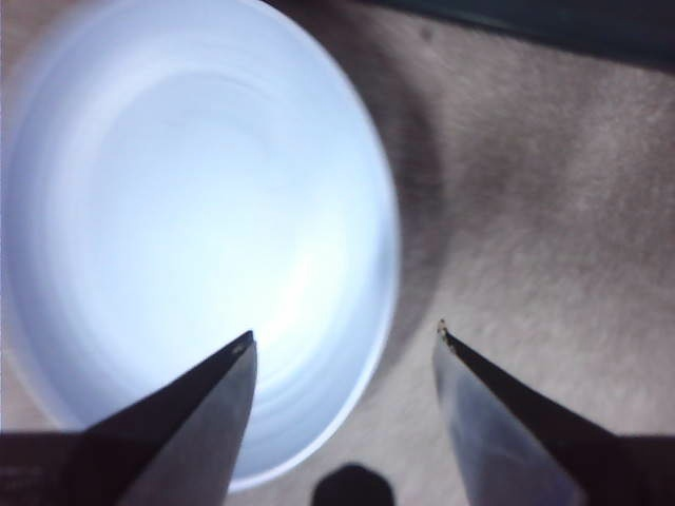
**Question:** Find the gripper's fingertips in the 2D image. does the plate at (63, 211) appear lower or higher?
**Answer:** Higher.

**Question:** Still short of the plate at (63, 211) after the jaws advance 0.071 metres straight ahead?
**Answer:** Yep.

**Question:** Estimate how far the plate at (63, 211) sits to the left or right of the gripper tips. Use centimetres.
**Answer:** 13.6 centimetres to the left.

